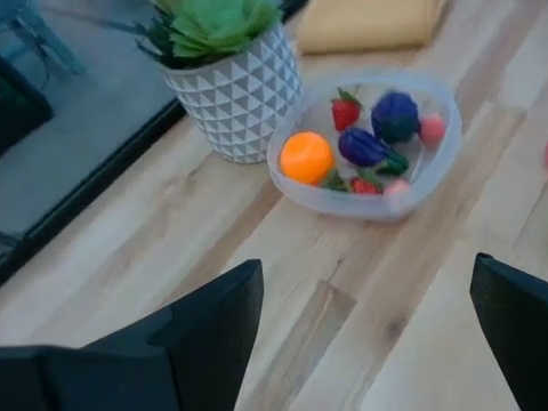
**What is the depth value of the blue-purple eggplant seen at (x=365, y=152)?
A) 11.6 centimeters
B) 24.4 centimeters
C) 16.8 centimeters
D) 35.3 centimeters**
D

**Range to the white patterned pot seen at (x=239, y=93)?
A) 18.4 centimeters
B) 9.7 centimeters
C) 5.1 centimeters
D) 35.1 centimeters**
D

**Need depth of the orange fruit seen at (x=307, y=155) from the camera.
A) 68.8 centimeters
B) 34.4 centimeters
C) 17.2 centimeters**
B

